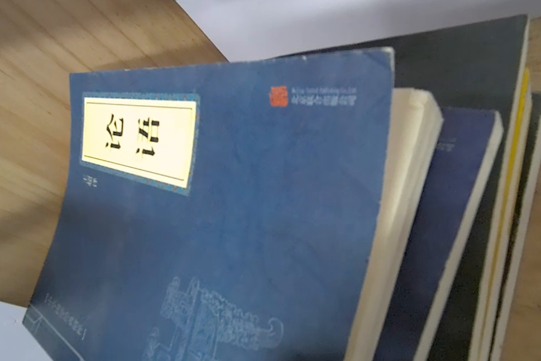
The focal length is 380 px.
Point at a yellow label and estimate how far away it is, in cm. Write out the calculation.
Position in the image: (139, 142)
Endpoints: (136, 175), (140, 99)
Size in the image = sqrt((140 - 136)^2 + (175 - 99)^2) = 76 px
Real size ≈ 3.2 cm
Depth = focal length * real size / size in the image = 380 * 3.2 / 76 = 16.0 cm
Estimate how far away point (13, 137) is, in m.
0.19
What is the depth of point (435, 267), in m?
0.10
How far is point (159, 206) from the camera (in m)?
0.15
